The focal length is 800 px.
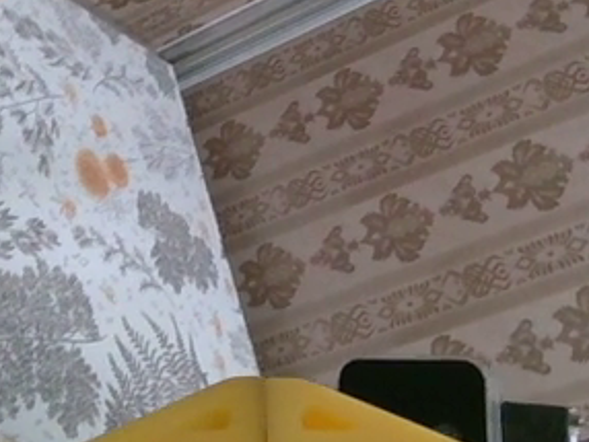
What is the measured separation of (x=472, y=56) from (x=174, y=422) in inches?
29.46

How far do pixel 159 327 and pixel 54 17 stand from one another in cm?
26.1

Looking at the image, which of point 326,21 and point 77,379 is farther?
point 326,21

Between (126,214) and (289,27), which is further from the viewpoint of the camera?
(289,27)

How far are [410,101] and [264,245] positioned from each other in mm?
207

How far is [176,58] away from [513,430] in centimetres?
70.8

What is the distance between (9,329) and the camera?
0.449 m

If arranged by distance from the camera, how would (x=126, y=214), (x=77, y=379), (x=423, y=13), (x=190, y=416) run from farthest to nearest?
(x=423, y=13)
(x=126, y=214)
(x=77, y=379)
(x=190, y=416)

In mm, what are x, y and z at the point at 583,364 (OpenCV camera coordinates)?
(245, 120, 714)

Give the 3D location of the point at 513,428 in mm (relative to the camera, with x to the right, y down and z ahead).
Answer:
(56, 52, 216)

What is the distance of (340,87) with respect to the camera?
82.6 centimetres

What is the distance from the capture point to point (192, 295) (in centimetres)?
68.8

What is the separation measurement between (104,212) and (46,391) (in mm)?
168

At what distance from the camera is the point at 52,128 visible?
0.565m

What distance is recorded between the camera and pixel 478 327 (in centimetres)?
74.7

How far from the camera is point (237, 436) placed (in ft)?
0.258

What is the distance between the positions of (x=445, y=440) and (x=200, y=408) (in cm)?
2.4

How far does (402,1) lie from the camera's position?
2.672 feet

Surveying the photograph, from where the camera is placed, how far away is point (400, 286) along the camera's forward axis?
0.776 meters

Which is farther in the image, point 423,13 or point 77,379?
point 423,13

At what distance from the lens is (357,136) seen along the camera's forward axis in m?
0.812

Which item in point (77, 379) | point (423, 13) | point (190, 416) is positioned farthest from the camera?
point (423, 13)

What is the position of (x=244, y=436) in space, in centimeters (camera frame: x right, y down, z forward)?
(-0.5, 2.0, 7.9)
